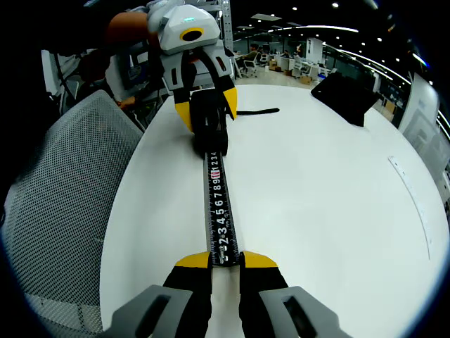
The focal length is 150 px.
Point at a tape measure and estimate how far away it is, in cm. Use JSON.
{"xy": [223, 249], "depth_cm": 11.5}
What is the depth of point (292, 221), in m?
0.14
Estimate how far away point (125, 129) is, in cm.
26.9
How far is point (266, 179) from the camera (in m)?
0.18
